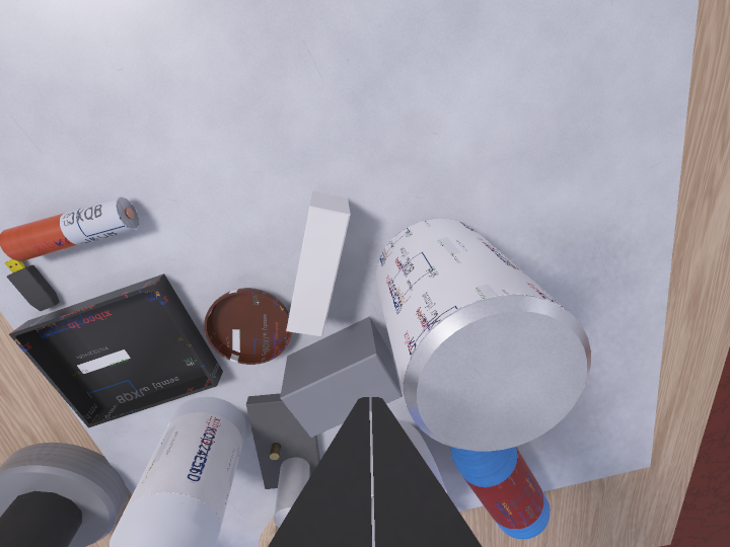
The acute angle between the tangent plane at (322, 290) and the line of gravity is 90°.
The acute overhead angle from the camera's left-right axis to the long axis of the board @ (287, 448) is 87°.
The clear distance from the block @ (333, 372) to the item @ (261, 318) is 0.3 in.
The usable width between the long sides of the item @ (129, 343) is 2.9 in.
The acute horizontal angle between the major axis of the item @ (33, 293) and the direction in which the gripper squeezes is 71°.
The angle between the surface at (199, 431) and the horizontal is 90°.
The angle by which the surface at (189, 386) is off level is 88°.
